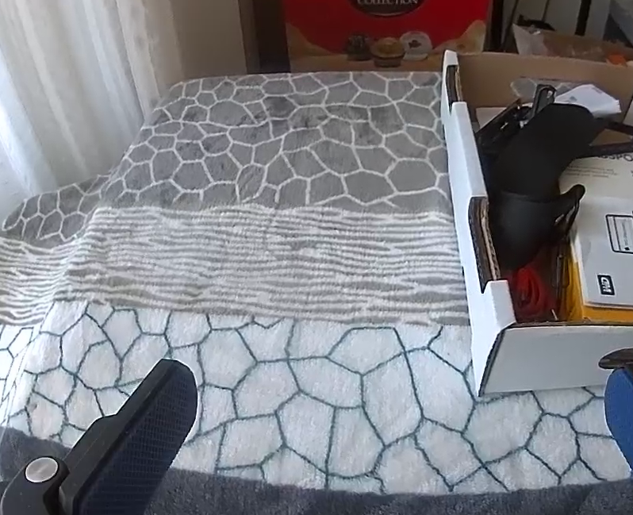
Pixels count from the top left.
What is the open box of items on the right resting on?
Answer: The open box is resting on the patterned blanket.
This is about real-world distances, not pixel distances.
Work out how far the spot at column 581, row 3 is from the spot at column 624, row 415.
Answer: 114.4 cm
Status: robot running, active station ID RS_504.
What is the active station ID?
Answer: The active station ID is RS_504.
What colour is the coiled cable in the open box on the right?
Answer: Red
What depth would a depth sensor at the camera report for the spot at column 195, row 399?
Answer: 11.0 cm
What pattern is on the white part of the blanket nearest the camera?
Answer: It has a pattern of irregular cell-like shapes outlined in teal lines.
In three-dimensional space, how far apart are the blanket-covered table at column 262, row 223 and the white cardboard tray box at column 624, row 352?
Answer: 23.2 cm
